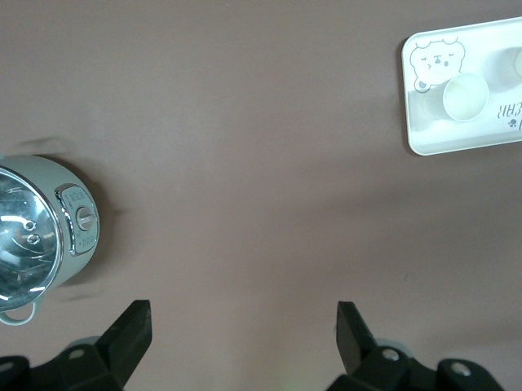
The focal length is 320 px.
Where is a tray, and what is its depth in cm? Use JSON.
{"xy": [484, 49], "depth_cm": 57.9}
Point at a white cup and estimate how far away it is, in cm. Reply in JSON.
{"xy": [461, 98], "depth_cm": 56.6}
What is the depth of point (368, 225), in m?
0.627
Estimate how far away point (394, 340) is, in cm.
66.7
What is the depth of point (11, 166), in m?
0.483
